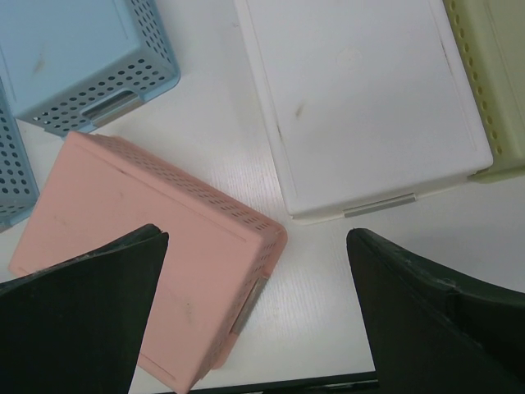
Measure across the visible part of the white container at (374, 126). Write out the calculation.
Actual size: about 18.8 cm
Edges: (264, 115), (462, 66)
Size in pixels = sqrt((462 - 264)^2 + (115 - 66)^2) = 204 px
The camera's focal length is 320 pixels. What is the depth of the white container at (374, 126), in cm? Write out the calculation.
Distance from the camera = focal length * actual size / size in pixels = 320 * 18.8 / 204 = 29.5 cm
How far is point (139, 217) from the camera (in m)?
0.348
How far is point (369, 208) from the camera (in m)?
0.370
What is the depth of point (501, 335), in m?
0.058
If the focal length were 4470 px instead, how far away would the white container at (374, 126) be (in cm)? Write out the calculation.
Distance from the camera = focal length * actual size / size in pixels = 4470 * 18.8 / 204 = 411.9 cm
